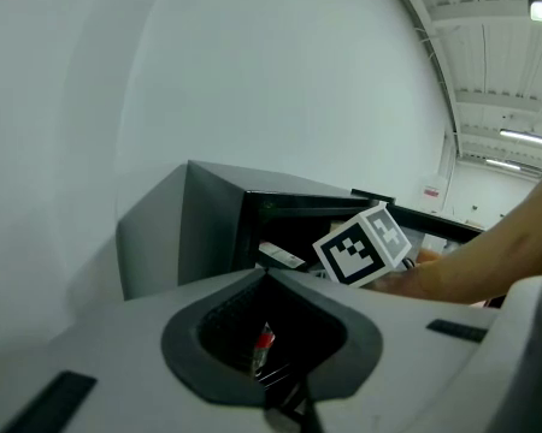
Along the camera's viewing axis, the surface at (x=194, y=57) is 0.337 m out.
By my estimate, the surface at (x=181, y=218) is 0.493 m from the camera.
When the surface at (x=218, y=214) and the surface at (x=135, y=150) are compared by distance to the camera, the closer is the surface at (x=218, y=214).
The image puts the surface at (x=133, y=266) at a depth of 0.466 m.
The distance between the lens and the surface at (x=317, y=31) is 0.487 m.
